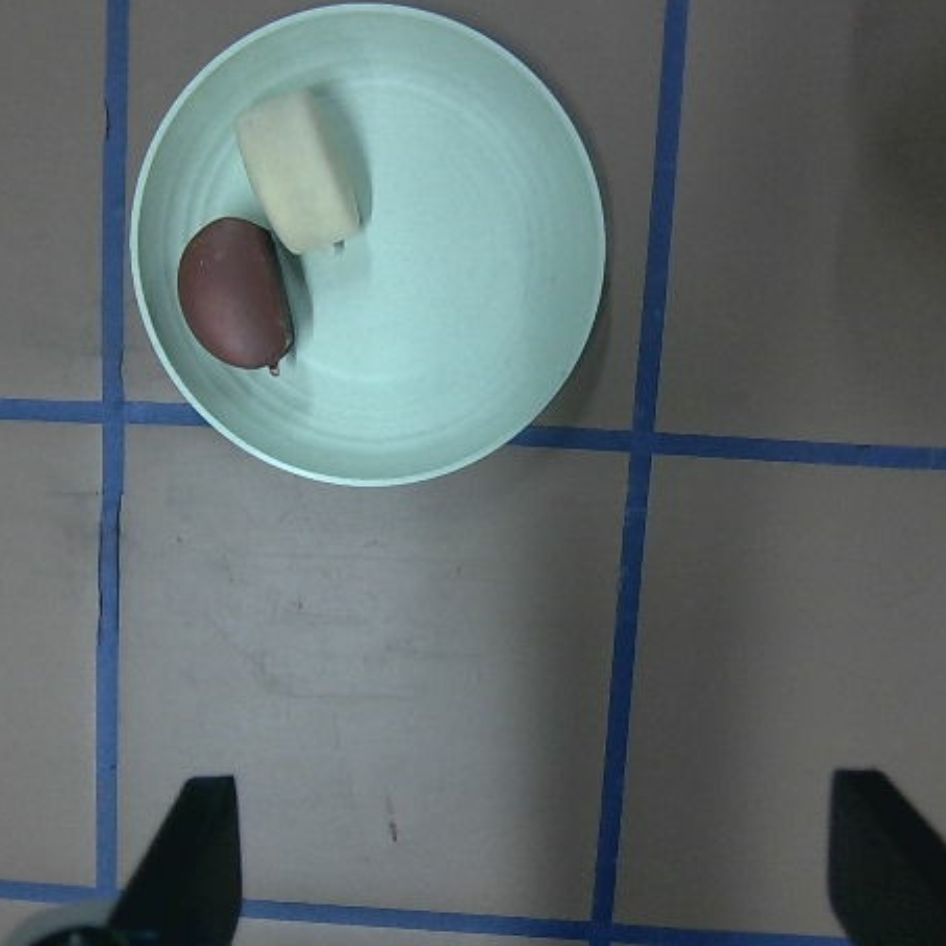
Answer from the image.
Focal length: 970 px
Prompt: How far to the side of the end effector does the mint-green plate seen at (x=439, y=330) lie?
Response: To line the gripper up with the mint-green plate, it needs to move 0.02m left.

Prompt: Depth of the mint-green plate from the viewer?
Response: The distance from the camera to the mint-green plate comes out to 0.43m.

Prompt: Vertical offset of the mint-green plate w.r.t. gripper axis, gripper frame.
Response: To line the gripper up with the mint-green plate in its own frame, it must move 0.08m up.

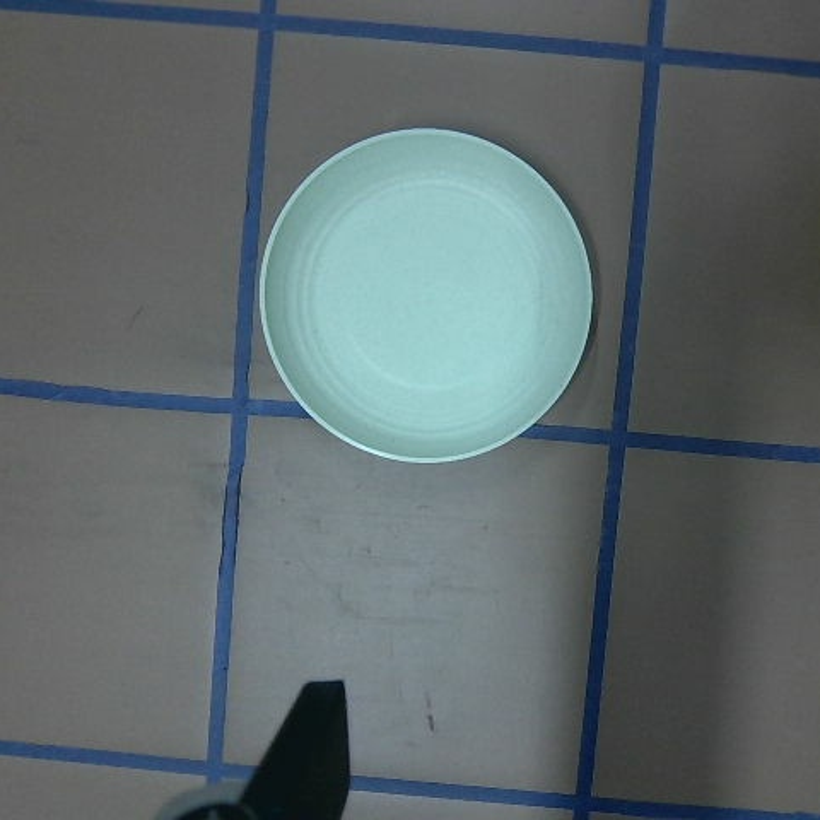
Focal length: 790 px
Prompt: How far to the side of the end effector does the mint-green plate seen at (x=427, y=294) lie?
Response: To line the gripper up with the mint-green plate, it needs to move 0.07m left.

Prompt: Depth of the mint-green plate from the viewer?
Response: The distance from the camera to the mint-green plate comes out to 0.50m.

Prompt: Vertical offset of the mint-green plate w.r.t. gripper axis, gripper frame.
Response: To line the gripper up with the mint-green plate in its own frame, it must move 0.10m up.

